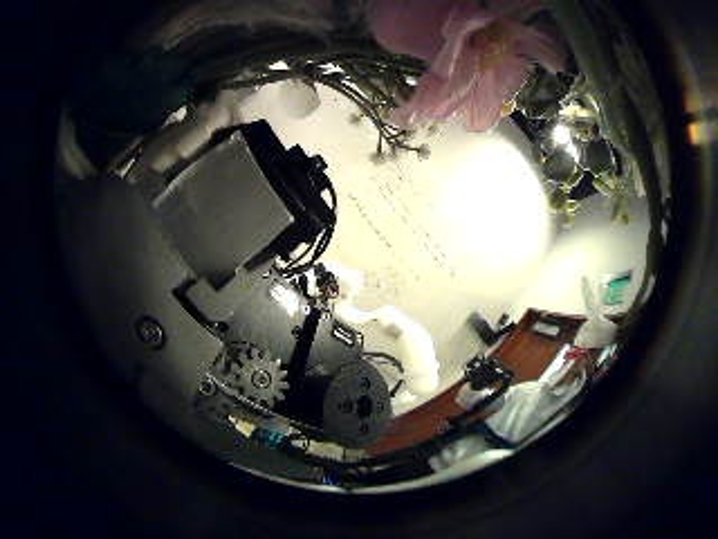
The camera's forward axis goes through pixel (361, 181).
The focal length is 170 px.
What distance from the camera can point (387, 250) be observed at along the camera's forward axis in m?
1.161

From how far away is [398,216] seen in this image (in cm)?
124.7

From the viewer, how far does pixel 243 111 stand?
5.348 feet

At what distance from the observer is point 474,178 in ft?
4.421

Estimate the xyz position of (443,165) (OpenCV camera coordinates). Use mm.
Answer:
(711, -152, 1393)

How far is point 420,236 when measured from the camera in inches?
46.90

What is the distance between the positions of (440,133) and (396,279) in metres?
1.331

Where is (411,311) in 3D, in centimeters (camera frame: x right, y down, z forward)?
(35.8, 91.8, 100.0)

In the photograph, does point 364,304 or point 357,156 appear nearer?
point 364,304

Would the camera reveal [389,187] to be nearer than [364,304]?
No

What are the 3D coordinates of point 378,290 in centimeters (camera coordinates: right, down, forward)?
(11.5, 75.9, 106.2)

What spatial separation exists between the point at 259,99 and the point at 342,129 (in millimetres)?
1141

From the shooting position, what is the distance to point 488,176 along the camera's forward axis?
1.351m

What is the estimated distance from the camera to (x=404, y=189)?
132.0 cm

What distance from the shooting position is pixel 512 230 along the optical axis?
1.173 meters

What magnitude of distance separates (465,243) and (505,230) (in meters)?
0.464

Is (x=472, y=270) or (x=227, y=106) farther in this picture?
(x=227, y=106)

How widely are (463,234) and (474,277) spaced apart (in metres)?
0.364

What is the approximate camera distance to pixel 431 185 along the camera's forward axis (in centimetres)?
133.3

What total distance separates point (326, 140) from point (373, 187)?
0.602 meters

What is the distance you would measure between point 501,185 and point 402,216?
1042mm
